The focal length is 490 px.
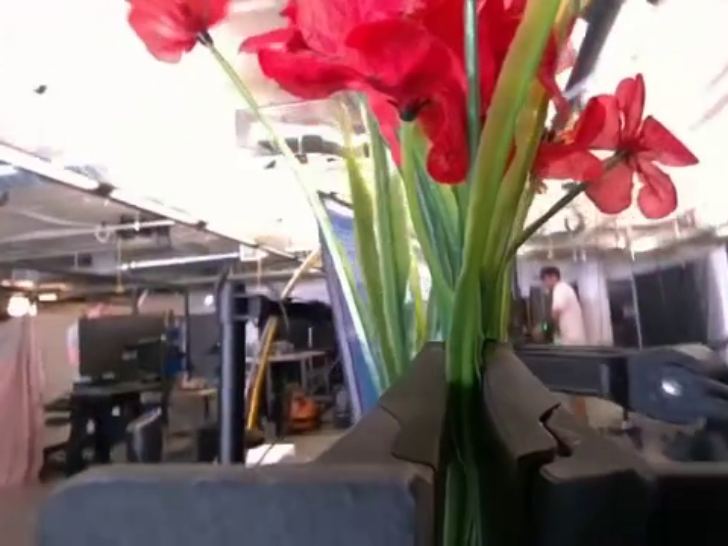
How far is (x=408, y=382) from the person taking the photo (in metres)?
0.083

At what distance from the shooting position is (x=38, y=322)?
5.024 metres

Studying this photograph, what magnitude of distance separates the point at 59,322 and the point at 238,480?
587.3 cm

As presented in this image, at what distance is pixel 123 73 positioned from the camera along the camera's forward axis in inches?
127.55

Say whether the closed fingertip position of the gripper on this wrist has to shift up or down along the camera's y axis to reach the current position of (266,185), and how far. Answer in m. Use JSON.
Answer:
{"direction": "up", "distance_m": 0.797}

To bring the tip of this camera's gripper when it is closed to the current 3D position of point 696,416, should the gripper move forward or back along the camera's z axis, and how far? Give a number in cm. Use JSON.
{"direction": "forward", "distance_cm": 22.1}

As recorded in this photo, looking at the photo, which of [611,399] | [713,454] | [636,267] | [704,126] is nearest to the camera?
[713,454]

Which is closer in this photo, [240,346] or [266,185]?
[240,346]

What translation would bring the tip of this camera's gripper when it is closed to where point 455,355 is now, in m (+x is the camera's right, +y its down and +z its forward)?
(-0.002, -0.004, -0.014)

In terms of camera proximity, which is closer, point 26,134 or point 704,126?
point 26,134

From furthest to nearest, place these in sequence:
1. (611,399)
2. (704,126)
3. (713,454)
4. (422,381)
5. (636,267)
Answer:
(636,267)
(704,126)
(611,399)
(713,454)
(422,381)

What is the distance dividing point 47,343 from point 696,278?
608.9 centimetres

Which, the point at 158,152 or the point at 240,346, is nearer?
the point at 240,346

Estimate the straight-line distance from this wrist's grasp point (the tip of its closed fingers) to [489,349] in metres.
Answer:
0.013

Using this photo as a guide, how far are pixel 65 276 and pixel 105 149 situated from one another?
2155mm

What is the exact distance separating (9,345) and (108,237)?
132.0 centimetres

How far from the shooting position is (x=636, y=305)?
469.8 cm

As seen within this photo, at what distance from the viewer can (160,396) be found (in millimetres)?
3755

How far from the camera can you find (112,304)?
525.4 cm

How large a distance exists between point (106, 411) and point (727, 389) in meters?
4.135

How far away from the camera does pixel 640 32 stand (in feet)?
10.095

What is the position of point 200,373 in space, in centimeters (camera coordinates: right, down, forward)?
(-161.3, 100.8, 504.4)

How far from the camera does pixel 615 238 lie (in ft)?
16.032

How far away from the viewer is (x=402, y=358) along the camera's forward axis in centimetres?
12.5

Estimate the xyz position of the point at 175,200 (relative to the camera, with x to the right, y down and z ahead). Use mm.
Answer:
(-1543, -593, 4194)

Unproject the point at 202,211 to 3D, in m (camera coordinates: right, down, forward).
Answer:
(-1.427, -0.547, 4.523)

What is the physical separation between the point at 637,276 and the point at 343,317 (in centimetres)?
490.6
